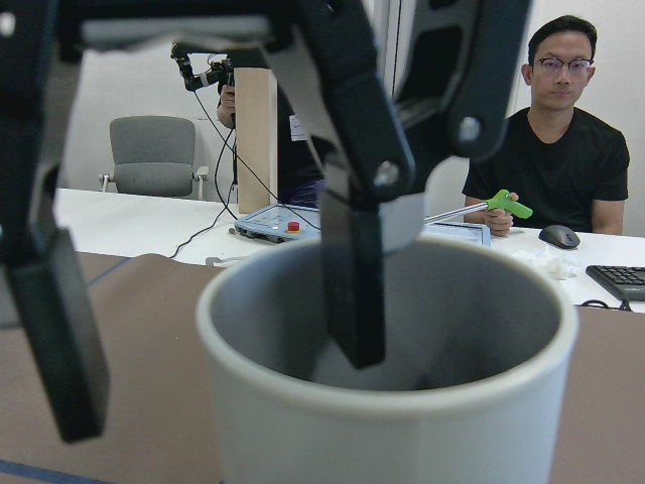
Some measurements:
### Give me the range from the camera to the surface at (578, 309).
24.8 inches

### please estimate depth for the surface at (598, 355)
20.8 inches

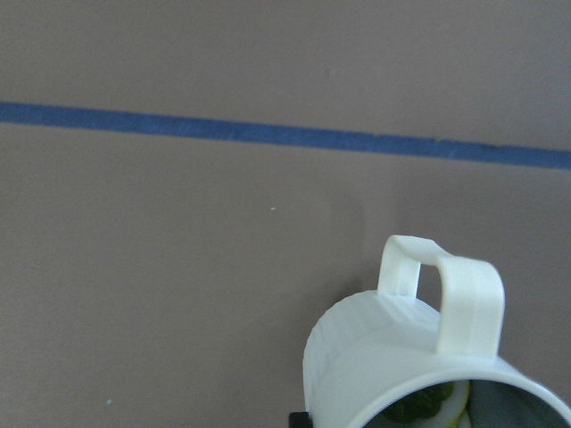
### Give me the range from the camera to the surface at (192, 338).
8.5 inches

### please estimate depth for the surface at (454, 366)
5.2 inches

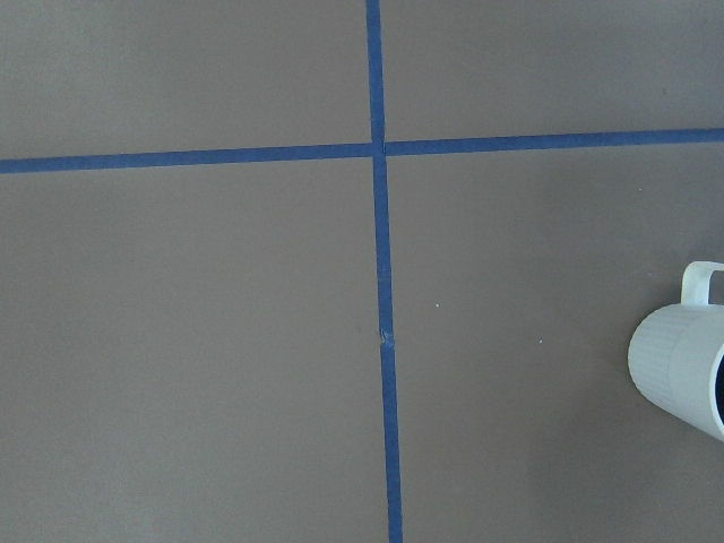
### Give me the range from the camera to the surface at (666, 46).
14.7 inches

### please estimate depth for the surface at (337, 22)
14.7 inches

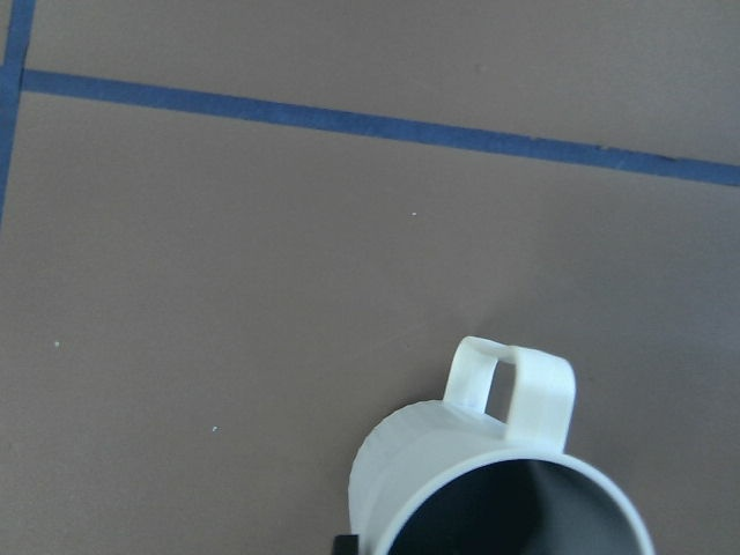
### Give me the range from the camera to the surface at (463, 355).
9.3 inches

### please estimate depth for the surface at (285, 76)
9.5 inches

